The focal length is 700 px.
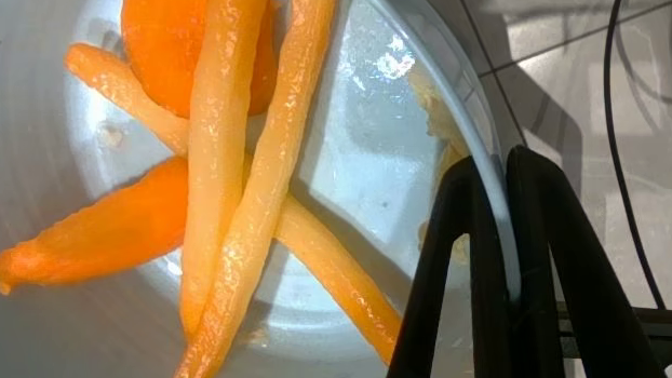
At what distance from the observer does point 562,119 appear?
2.134 ft

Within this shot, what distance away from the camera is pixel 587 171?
667mm

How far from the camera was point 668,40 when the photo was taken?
587 mm

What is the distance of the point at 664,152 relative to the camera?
635 mm

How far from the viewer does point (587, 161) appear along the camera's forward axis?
2.178ft

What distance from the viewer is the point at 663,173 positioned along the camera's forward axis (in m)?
0.647

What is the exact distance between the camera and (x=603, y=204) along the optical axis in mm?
678

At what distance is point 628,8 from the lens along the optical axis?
58.5 cm

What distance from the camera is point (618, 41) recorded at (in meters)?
0.601
